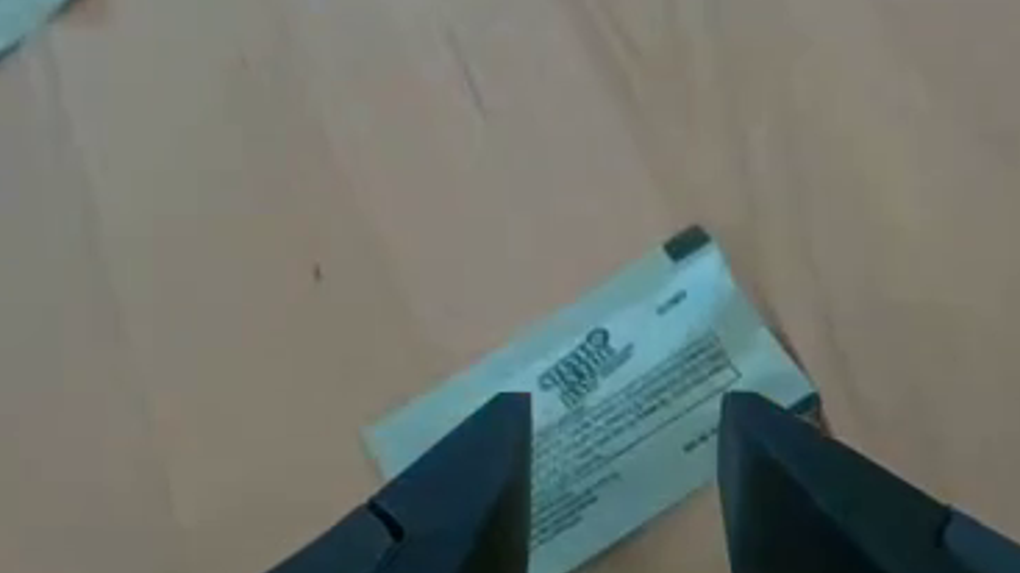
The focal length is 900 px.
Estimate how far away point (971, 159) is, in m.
0.136
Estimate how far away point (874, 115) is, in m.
0.142
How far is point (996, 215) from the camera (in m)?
0.133
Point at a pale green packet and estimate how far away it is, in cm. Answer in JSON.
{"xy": [629, 365], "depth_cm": 13.8}
